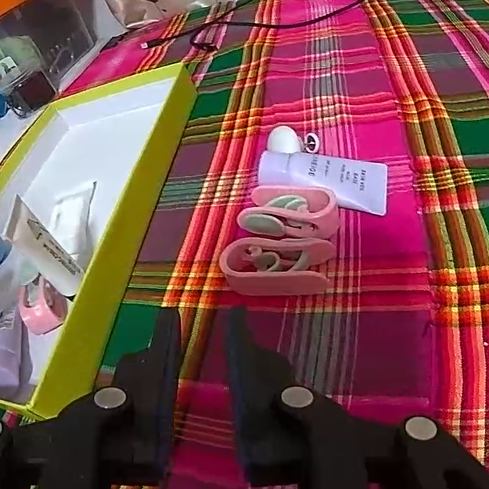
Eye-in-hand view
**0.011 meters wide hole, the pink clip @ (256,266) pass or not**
no

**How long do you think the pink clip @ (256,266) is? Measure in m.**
0.042

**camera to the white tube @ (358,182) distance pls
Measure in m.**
0.199

